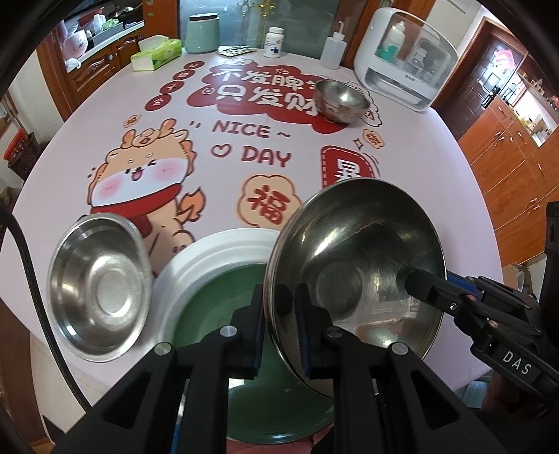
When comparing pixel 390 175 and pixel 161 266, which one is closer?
pixel 161 266

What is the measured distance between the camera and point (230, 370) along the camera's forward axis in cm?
6.6

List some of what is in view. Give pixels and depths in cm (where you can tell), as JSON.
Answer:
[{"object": "smaller steel dish", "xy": [97, 290], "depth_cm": 18.5}, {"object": "squeeze bottle", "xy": [332, 48]}, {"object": "tissue box", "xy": [157, 52]}, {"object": "small deep steel bowl", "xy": [340, 99]}, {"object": "cable", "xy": [31, 279]}, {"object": "green canister", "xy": [202, 33]}]

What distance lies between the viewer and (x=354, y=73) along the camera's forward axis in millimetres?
515

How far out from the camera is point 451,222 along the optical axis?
0.320m

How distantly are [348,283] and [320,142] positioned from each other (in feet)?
0.870

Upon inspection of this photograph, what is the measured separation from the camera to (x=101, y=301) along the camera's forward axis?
181mm

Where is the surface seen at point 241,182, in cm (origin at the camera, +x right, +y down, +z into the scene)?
(-4.7, -7.2, 27.2)

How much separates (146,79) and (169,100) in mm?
179

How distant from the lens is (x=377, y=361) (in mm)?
64

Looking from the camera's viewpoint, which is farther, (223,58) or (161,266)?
(223,58)

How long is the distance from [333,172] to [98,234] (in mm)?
323

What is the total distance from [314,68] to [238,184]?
0.489 meters

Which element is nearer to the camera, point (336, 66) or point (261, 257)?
point (261, 257)

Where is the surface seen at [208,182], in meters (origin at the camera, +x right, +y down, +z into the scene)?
(-0.091, -0.071, 0.264)

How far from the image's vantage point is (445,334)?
0.759 ft

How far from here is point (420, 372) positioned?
0.162 feet

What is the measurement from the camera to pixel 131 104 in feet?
1.028
